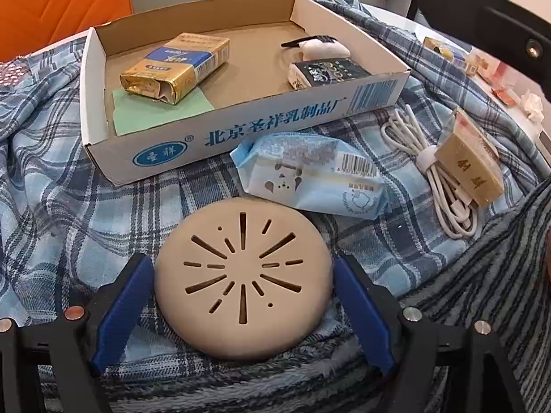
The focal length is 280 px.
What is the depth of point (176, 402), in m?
0.07
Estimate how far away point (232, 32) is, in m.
0.28
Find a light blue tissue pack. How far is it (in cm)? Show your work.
Location: (310, 176)
Endpoints: (304, 210), (315, 134)
Size in pixels = √((315 - 304)² + (210 - 134)²) = 77 px
True size ≈ 4.0 cm
Distance = focal length · true size / size in pixels = 280 · 4.0 / 77 = 14.5 cm
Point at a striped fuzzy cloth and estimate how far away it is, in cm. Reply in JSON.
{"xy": [243, 400], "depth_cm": 6.6}
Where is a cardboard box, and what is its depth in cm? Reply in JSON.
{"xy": [171, 149], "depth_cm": 15.1}
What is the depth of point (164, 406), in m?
0.07
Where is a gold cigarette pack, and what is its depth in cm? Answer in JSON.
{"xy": [176, 69], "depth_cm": 18.5}
